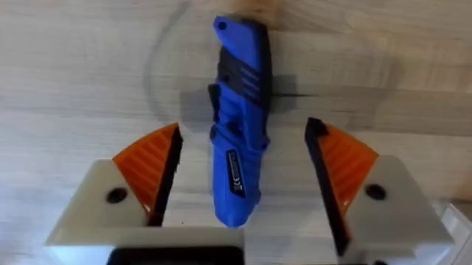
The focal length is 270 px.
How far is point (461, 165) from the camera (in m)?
0.305
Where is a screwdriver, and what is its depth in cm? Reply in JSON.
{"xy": [237, 126], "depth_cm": 23.3}
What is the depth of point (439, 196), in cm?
31.8
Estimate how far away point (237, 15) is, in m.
0.250
